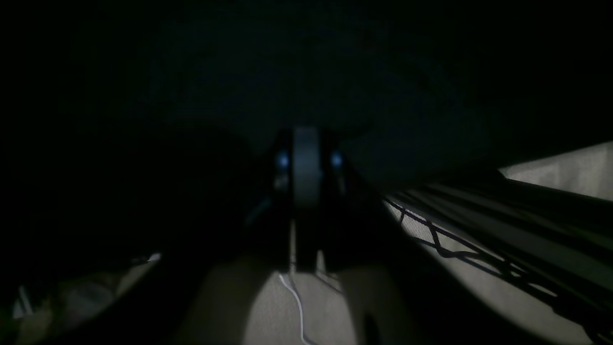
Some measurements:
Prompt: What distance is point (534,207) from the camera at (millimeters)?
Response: 281

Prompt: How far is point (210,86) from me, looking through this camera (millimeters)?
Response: 128

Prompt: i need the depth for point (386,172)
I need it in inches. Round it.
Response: 5

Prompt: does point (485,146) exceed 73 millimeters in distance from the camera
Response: Yes.

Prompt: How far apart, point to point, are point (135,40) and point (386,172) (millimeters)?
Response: 108

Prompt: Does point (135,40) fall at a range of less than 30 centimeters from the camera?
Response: Yes.

